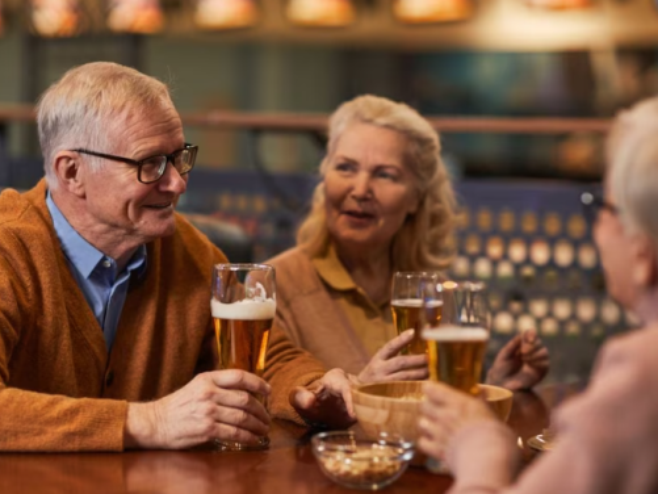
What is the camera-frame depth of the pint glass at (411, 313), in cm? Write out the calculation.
Edge pixels: (415, 272), (410, 354)
True span across the view ≈ 9.8 cm
Span in pixels = √((415 - 410)² + (354 - 272)²) = 82 px
Focal length ≈ 1810 px
Distance from the camera = focal length × true span / span in pixels = 1810 × 9.8 / 82 = 216.3 cm
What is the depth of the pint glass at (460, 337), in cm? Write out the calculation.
Edge pixels: (465, 281), (465, 392)
True span across the view ≈ 11.0 cm
Span in pixels = 392 - 281 = 111 px
Distance from the camera = focal length × true span / span in pixels = 1810 × 11.0 / 111 = 179.4 cm
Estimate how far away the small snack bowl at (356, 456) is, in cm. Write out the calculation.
Edge pixels: (311, 440), (413, 456)
True span across the view ≈ 10.3 cm
Span in pixels = √((413 - 311)² + (456 - 440)²) = 103 px
Distance from the camera = focal length × true span / span in pixels = 1810 × 10.3 / 103 = 181.0 cm
